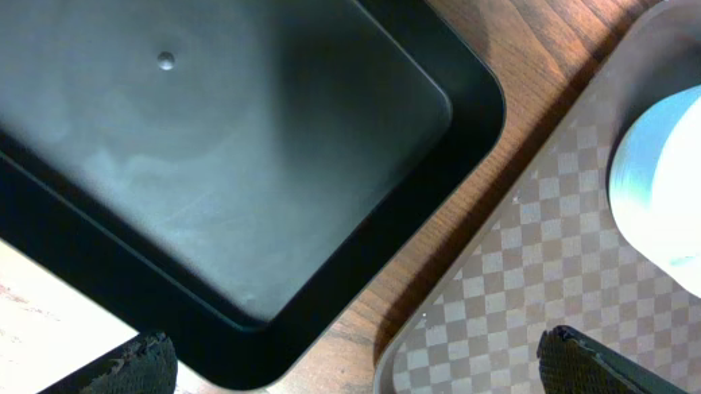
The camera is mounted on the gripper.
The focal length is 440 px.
Question: The surface at column 593, row 22 — depth?
1: 12.0 cm
2: 23.7 cm
Answer: 2

Question: Depth to the black tray seen at column 189, row 130, please.
1: 38.2 cm
2: 68.2 cm
3: 21.4 cm
Answer: 3

Question: Could you tell me how far apart the surface at column 700, row 104 and the black tray seen at column 189, row 130 really are?
1: 40.3 cm
2: 24.4 cm
3: 8.9 cm
4: 14.7 cm
Answer: 2

Question: Tell me the distance from the viewpoint to the surface at column 438, row 232.
1: 47.1 cm
2: 24.5 cm
Answer: 2

Question: Report the point-to-point distance between the surface at column 654, row 66 and the surface at column 525, row 64.
1: 7.8 cm
2: 2.4 cm
3: 4.3 cm
Answer: 1

Question: Which is farther away in this picture, the surface at column 475, row 74 or the surface at column 471, row 192?
1: the surface at column 475, row 74
2: the surface at column 471, row 192
Answer: 2

